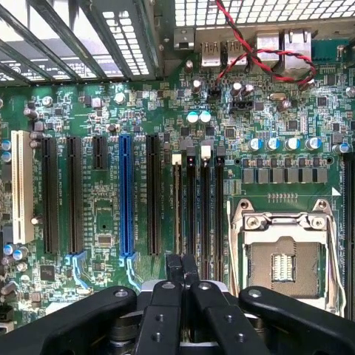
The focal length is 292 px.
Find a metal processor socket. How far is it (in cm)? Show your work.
Pixel: (283, 255)
Edge pixels: (231, 257), (337, 257)
Size in pixels = 337 − 231 = 106 px
Real size ≈ 7.5 cm
Depth = focal length × real size ÷ size in pixels = 292 × 7.5 ÷ 106 = 20.7 cm
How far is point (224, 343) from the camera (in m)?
0.072
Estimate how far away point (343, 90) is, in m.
0.210
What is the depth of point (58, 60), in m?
0.185
